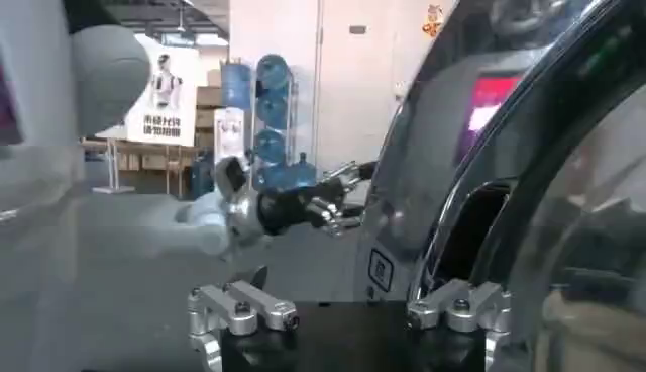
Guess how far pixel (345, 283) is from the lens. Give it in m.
About 1.58m
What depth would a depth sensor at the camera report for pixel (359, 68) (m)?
About 3.30m
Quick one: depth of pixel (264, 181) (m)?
About 3.12m
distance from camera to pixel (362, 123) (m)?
About 3.36m
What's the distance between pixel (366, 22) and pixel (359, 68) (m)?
About 0.43m
